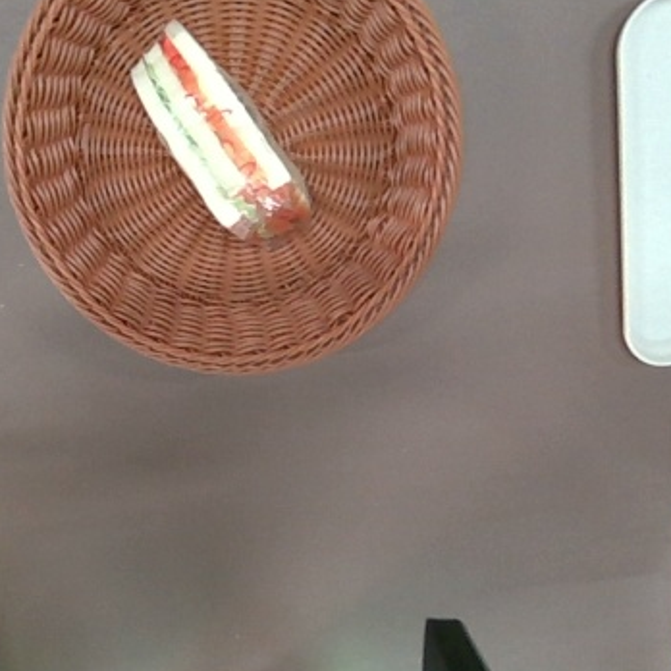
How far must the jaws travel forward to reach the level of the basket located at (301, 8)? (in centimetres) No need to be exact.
Still 36 cm.

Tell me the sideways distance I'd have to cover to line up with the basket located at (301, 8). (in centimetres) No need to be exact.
Best guess: 4 cm right.

